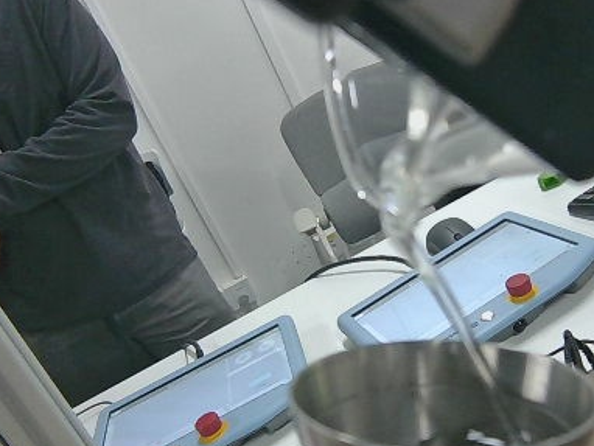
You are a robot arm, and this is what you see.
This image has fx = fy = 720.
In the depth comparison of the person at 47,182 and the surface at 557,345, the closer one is the surface at 557,345.
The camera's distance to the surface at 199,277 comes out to 154.7 centimeters.
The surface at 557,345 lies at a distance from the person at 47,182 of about 88.4 centimeters.
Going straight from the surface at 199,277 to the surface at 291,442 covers 77.5 centimeters.
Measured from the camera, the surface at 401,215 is 14.0 centimeters away.
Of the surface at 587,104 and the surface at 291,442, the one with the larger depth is the surface at 291,442.
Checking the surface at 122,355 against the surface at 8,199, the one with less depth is the surface at 8,199.
